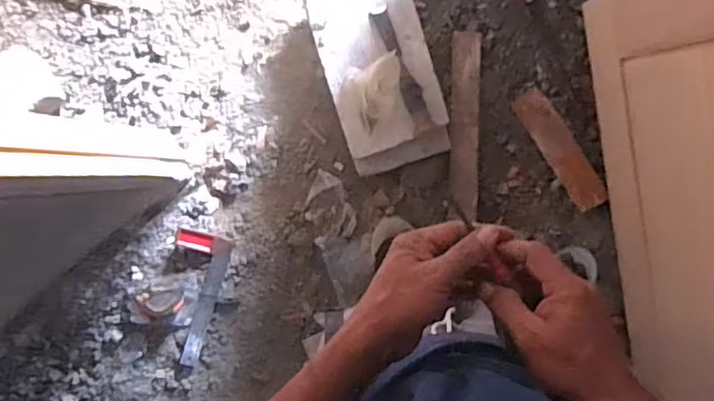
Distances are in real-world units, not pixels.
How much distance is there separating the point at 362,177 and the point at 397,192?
0.085 metres

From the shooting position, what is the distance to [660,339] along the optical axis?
1161 millimetres

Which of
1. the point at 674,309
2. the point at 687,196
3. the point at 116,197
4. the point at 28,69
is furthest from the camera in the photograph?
the point at 28,69

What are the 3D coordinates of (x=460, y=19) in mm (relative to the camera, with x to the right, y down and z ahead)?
(218, -379, 1303)

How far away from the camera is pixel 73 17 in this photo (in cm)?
134.6

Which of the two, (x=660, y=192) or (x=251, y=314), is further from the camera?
(x=251, y=314)

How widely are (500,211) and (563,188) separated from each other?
140 millimetres

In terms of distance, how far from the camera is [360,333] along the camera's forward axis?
1.498 feet

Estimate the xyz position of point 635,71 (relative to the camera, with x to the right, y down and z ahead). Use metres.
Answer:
(0.465, -0.215, 1.039)

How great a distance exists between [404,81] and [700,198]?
530mm

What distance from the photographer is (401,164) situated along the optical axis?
1280mm

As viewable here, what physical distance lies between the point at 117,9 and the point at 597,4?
0.972 meters

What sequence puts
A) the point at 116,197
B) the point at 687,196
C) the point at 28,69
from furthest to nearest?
the point at 28,69 > the point at 116,197 > the point at 687,196

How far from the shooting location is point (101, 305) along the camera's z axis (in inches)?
52.55

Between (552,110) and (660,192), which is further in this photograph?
(552,110)

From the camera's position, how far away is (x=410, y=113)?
1173 millimetres

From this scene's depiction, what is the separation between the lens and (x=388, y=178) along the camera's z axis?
4.411 ft

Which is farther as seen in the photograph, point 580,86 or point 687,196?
point 580,86

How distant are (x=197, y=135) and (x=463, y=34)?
1.954 ft

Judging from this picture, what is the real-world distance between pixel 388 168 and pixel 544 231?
1.204 feet

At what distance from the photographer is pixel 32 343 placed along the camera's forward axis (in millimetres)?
1323

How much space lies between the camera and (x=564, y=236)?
1.319 m

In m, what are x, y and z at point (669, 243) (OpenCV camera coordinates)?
(0.532, 0.073, 1.048)
